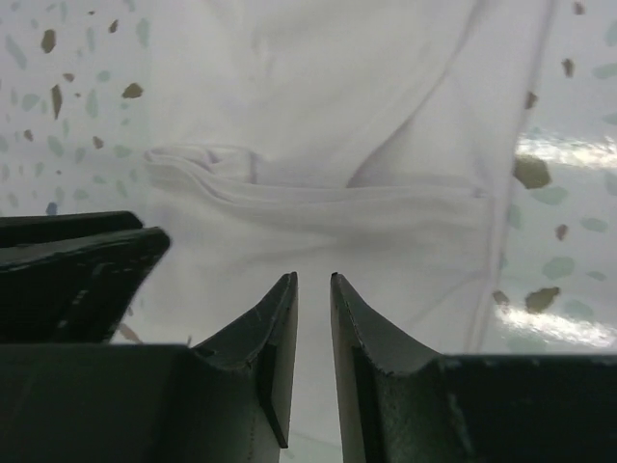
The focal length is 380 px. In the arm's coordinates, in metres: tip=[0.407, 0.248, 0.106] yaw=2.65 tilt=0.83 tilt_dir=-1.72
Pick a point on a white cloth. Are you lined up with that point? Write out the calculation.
White cloth: at (415, 236)
Spot straight below the gripper: (365, 251)
Gap right in the picture: about 0.029 m
Gap up in the picture: about 0.011 m
Picture right, in the arm's axes = (cos(yaw), sin(yaw)) = (cos(2.65), sin(2.65)) = (-0.882, 0.472)
Picture up, in the arm's axes = (-sin(yaw), cos(yaw)) = (-0.472, -0.882)
Move = gap right * picture right + gap up * picture up = 0.029 * (-0.882, 0.472) + 0.011 * (-0.472, -0.882) = (-0.031, 0.004) m
New position = tip + move = (0.407, 0.248) + (-0.031, 0.004) = (0.376, 0.252) m
Length of the move = sqrt((-0.031)^2 + 0.004^2) = 0.031 m
Lined up (within 0.02 m)? 0.031 >= 0.02, so no
